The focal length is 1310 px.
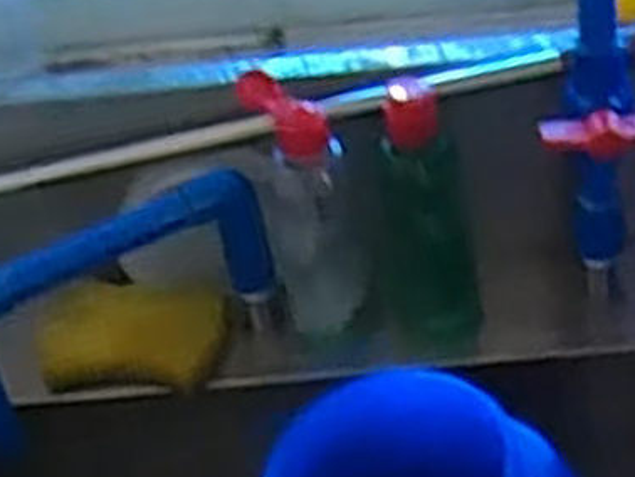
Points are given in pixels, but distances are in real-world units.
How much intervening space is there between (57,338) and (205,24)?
20.7 cm

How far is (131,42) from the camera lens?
2.650 ft

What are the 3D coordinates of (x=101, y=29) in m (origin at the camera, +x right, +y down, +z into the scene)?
(-0.130, -0.127, 0.801)

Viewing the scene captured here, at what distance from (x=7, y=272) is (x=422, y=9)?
30.1 cm

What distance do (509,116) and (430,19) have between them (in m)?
0.103

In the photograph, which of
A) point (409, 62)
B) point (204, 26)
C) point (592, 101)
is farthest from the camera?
point (204, 26)

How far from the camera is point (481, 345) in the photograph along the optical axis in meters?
0.801

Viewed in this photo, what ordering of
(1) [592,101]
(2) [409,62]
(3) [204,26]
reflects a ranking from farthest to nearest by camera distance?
1. (3) [204,26]
2. (2) [409,62]
3. (1) [592,101]

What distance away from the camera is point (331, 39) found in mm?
827

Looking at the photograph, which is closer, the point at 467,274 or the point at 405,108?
the point at 405,108

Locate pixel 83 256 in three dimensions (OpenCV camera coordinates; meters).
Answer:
(-0.124, 0.009, 0.716)

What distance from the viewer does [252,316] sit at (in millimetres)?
800

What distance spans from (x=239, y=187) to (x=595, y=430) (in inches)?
21.28

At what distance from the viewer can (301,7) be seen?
814 mm

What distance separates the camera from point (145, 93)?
751 mm

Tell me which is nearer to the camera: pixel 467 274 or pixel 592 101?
pixel 592 101

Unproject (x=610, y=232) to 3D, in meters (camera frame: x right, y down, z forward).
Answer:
(0.170, -0.003, 0.746)

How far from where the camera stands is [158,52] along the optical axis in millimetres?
821

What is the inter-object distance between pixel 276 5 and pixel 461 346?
0.239 metres

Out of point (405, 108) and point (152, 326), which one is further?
point (152, 326)

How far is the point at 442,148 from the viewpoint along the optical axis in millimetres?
709

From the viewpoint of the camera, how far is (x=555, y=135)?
2.189ft

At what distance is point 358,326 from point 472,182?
110 mm
